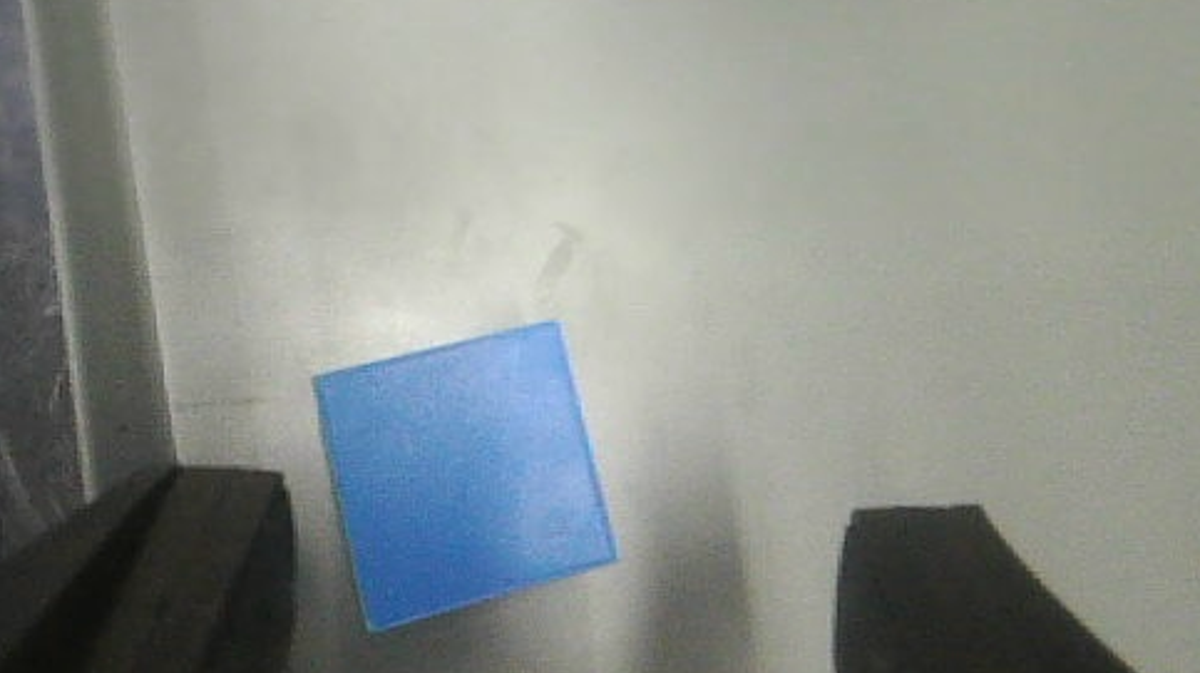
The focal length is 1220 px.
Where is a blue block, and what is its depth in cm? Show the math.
Pixel: (460, 470)
Opposite edges: (339, 505), (590, 443)
Span in pixels = sqrt((590 - 339)^2 + (505 - 443)^2) = 259 px
Real span ≈ 3.5 cm
Distance = focal length * real span / span in pixels = 1220 * 3.5 / 259 = 16.5 cm
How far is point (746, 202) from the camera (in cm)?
21.7
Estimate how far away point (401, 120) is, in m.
0.21
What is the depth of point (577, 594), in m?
0.20
